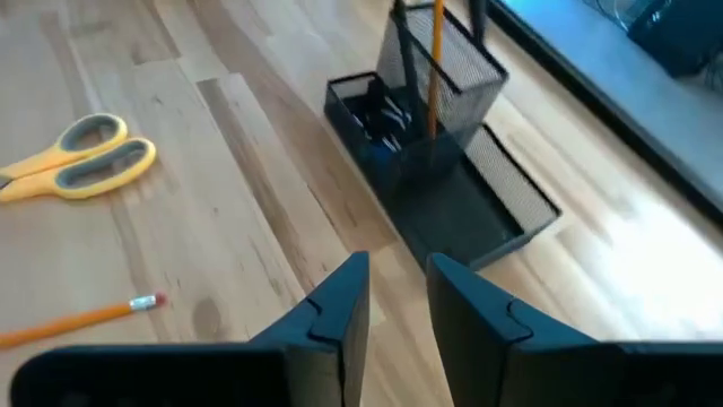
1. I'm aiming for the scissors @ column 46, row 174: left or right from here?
left
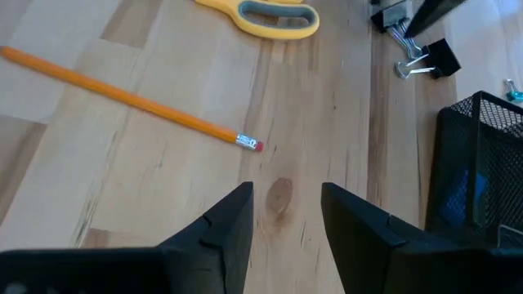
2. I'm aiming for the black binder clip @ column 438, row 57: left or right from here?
right
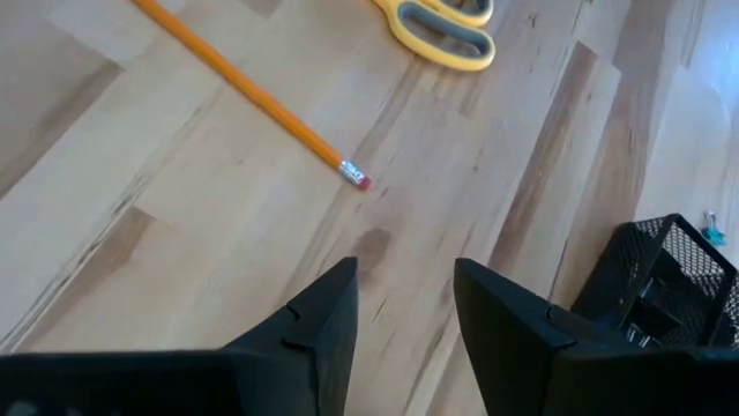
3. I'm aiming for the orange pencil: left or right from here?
left
